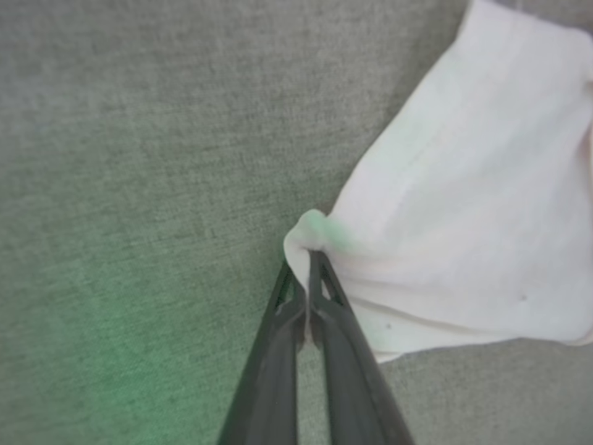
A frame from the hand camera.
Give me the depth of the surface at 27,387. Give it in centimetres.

9.4 cm

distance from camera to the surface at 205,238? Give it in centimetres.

9.4 cm

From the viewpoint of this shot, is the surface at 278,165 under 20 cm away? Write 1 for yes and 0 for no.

1

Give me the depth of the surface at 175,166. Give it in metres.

0.089 m

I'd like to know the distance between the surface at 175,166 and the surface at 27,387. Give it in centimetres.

8.3 cm

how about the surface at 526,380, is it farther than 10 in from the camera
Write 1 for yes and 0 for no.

0

